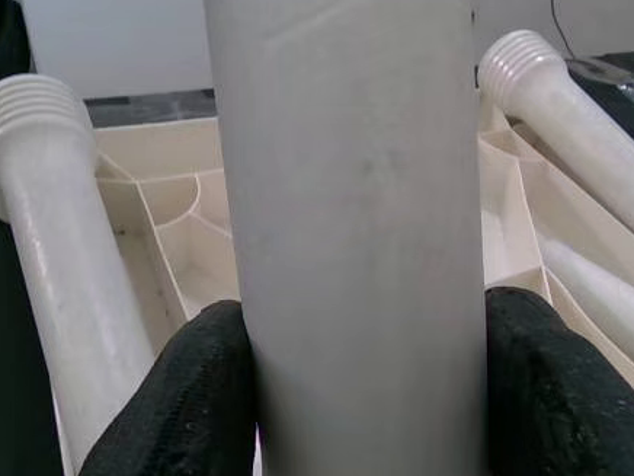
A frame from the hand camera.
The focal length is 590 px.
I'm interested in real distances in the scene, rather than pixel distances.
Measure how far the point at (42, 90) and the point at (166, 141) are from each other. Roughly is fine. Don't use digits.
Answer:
Two inches
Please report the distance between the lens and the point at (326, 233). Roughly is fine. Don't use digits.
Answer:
Three inches
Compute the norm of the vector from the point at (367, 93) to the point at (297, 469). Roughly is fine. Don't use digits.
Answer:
Two inches
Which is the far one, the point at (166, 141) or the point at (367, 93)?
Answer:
The point at (166, 141)
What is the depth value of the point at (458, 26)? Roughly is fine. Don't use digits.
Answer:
Three inches
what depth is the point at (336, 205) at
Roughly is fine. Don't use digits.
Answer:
Three inches
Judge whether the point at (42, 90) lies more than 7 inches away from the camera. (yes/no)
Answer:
Yes
